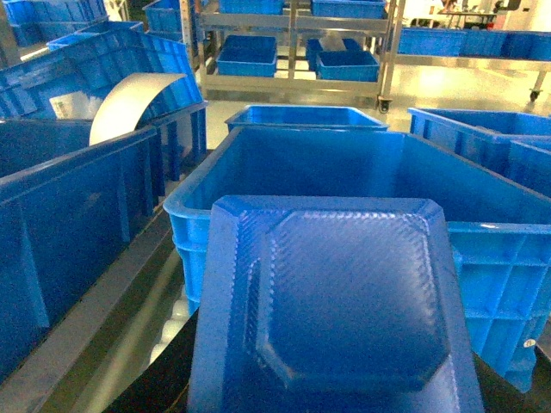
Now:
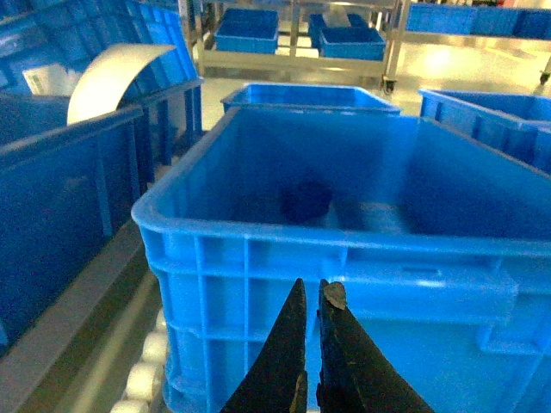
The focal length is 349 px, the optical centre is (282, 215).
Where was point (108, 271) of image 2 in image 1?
[128, 270]
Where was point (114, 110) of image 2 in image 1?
[132, 131]
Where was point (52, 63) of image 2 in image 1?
[76, 91]
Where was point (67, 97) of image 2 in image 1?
[88, 120]
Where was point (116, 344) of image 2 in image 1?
[138, 331]
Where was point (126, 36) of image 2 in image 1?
[141, 66]
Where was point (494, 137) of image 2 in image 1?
[474, 149]
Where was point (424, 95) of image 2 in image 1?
[413, 113]
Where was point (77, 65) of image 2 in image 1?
[98, 92]
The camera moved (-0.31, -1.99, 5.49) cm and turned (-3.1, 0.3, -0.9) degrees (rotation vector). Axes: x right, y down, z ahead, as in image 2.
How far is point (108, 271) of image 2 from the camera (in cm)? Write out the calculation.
Match in image 1: (128, 270)
Lens distortion: small
Corrected for the turn = (128, 270) rotated by (3.1, -0.3, 0.9) degrees = (126, 248)
Disparity in y = 248 − 271 = -23 px
Pixels from centre = 248 − 215 = 33 px
Depth = (focal length × move down − pixels from centre × move ahead) ÷ disparity = (349 × (-1.99) − 33 × 5.49) ÷ (-23) = (-694.51 − 181.17) ÷ (-23) = -875.68 ÷ (-23) = 38.1 cm
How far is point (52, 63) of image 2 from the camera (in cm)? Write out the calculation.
Match in image 1: (76, 91)
Lens distortion: small
Corrected for the turn = (76, 91) rotated by (3.1, -0.3, 0.9) degrees = (71, 66)
Disparity in x = 71 − 52 = 19 px
Pixels from centre = 71 − 282 = -211 px
Depth = (focal length × move right − pixels from centre × move ahead) ÷ disparity = (349 × (-0.31) − (-211) × 5.49) ÷ 19 = (-108.19 − (-1158.39)) ÷ 19 = 1050.2 ÷ 19 = 55.3 cm
